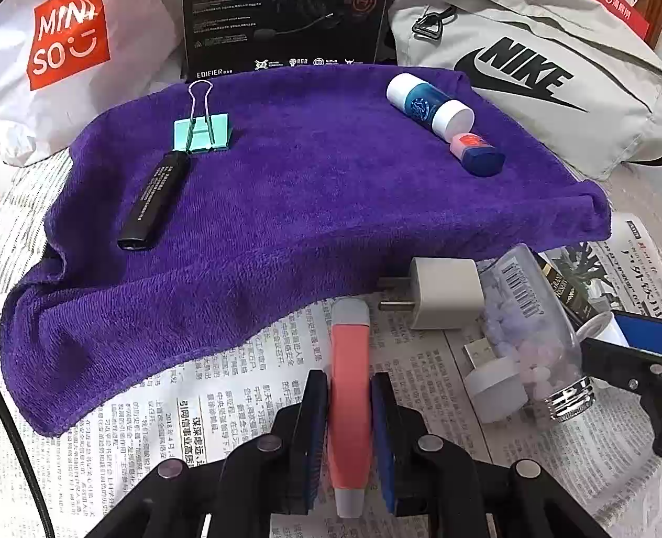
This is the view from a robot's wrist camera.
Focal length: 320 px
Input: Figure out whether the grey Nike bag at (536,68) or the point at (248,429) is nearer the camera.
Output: The point at (248,429).
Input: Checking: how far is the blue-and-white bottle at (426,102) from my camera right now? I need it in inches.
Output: 8.9 in.
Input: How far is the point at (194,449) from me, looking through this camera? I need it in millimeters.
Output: Maybe 103 mm.
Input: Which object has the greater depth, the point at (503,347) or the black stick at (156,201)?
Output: The black stick at (156,201), I'd say.
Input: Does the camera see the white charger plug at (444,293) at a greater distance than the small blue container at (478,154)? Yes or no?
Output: no
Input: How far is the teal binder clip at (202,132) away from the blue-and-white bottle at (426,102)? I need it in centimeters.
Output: I'd say 17.2 cm.
